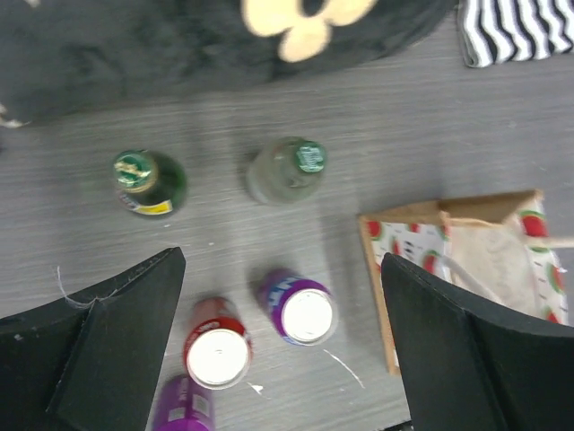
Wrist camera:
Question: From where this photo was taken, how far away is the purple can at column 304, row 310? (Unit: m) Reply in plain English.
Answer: 0.332 metres or so.

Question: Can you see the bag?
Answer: yes

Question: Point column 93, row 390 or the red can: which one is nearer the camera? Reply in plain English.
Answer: Closer: point column 93, row 390

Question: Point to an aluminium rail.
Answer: I don't see any aluminium rail in this image.

